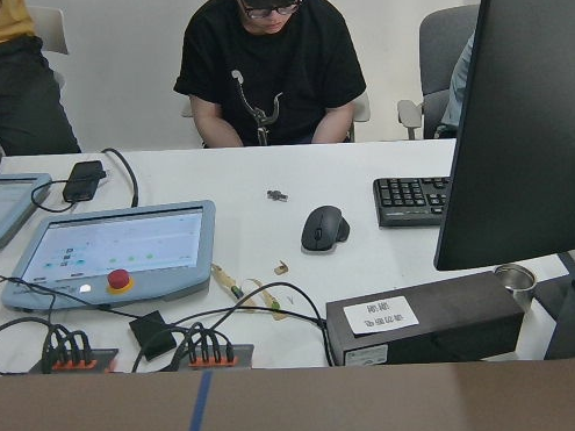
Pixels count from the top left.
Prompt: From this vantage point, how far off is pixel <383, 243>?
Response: 86.8 cm

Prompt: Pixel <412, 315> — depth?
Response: 64.4 cm

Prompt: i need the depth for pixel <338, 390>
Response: 52.3 cm

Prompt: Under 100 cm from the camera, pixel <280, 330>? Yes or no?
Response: Yes

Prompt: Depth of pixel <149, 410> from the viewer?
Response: 52.2 cm

